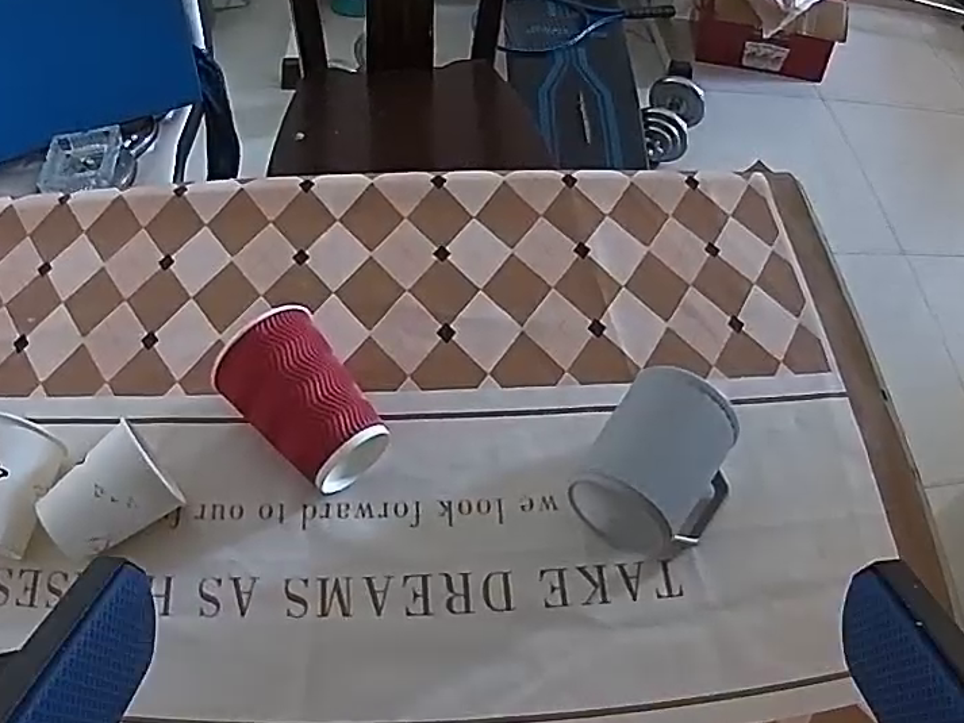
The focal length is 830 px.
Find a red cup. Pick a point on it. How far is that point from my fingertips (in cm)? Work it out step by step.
Where the fingertips would meet: pixel (503, 555), depth ~ 12.9 cm
Red cup: pixel (281, 376), depth ~ 54.4 cm
Forward = object depth - fingertip depth = 54.4 - 12.9 = 41.5 cm
Right of the fingertips ~ -14.5 cm
Down from the fingertips ~ -0.3 cm
Straight-line distance = sqrt(forward**2 + right**2 + down**2) = sqrt(41.5**2 + (-14.5)**2 + (-0.3)**2) = 44.0 cm
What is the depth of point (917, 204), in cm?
192.0
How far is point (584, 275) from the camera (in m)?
0.714
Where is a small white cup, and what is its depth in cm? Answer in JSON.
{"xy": [115, 492], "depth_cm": 49.8}
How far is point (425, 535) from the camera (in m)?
0.561
